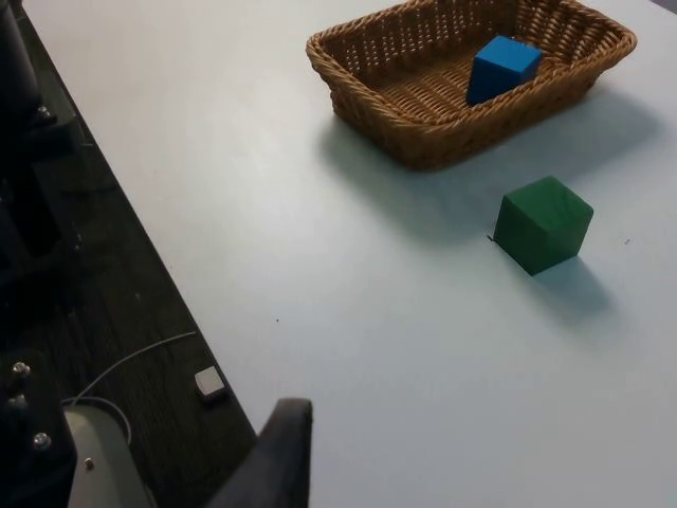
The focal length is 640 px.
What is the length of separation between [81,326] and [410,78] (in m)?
1.10

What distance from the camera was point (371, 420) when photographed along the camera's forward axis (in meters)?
0.43

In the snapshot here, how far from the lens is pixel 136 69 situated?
716mm

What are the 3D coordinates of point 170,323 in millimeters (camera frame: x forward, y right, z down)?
(1513, -390, 119)

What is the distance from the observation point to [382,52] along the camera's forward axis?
2.249 ft

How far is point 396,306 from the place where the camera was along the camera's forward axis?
1.638 ft

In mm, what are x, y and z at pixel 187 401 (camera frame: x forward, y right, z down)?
(1375, -318, 274)

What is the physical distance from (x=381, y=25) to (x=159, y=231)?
1.049 ft

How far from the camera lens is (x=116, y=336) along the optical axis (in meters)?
1.49

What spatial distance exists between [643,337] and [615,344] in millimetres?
24

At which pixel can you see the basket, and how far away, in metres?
[366,106], 0.572 metres

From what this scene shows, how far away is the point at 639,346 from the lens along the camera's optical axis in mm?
479

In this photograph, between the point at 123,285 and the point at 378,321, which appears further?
the point at 123,285

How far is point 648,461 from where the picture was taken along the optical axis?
0.42 meters

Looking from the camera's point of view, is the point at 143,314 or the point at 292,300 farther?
the point at 143,314

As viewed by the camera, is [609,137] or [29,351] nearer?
[29,351]

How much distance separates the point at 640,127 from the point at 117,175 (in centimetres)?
51.6

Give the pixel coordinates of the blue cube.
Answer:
(504,70)

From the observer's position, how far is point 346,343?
0.47m
